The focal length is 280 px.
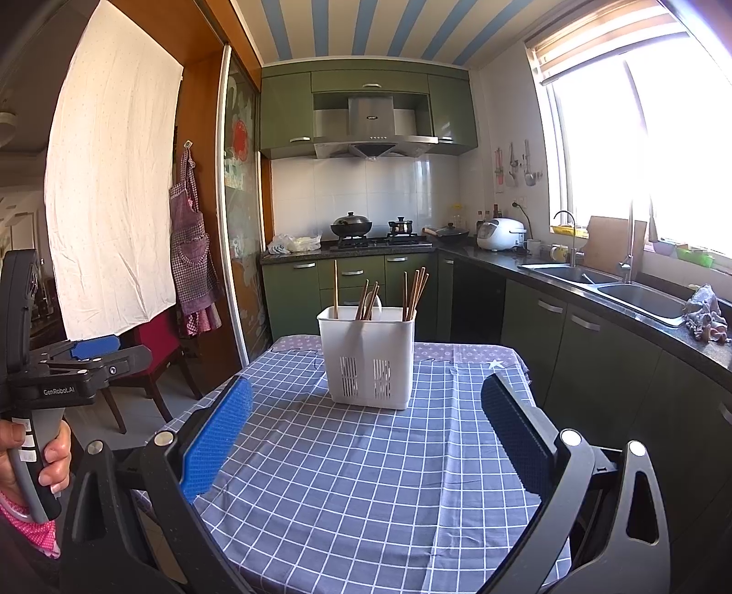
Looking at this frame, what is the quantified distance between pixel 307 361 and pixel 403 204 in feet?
6.92

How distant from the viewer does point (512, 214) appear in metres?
1.80

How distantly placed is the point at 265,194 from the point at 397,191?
115.2 cm

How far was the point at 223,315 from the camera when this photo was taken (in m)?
1.41

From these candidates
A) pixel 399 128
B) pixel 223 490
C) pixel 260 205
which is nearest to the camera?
pixel 223 490

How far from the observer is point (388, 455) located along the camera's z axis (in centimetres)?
33.8

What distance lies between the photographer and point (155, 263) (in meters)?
1.06

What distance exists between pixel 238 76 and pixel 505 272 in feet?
6.52

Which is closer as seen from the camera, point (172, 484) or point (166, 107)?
point (172, 484)

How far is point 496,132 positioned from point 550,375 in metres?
1.88

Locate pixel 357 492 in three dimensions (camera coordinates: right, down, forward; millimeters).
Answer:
(-7, 227, 280)

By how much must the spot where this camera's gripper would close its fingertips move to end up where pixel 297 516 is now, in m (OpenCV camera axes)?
(-0.076, 0.206, 0.115)

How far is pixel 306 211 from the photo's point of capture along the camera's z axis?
234.0 centimetres

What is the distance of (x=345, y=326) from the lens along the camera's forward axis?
407 mm

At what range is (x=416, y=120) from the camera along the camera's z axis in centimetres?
215.7

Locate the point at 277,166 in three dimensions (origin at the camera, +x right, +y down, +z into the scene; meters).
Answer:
(-0.757, -1.195, 2.207)

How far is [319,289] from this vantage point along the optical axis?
2.00 metres

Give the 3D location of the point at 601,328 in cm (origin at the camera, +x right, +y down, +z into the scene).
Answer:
(69.0, 7.9, 59.7)

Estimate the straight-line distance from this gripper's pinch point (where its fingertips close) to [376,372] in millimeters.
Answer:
300

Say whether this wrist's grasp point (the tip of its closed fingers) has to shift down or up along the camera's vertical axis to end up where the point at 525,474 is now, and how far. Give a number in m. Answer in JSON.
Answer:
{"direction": "down", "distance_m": 0.020}

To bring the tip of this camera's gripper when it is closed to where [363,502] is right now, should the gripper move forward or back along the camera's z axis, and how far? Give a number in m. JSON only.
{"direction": "forward", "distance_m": 0.136}

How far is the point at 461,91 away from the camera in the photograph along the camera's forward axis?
70.94 inches

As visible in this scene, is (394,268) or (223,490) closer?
(223,490)

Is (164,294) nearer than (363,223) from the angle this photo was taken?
Yes

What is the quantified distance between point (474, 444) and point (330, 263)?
5.635ft

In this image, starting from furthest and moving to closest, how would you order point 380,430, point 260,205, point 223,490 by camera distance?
point 260,205 → point 380,430 → point 223,490

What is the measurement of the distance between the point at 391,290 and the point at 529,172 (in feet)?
4.33
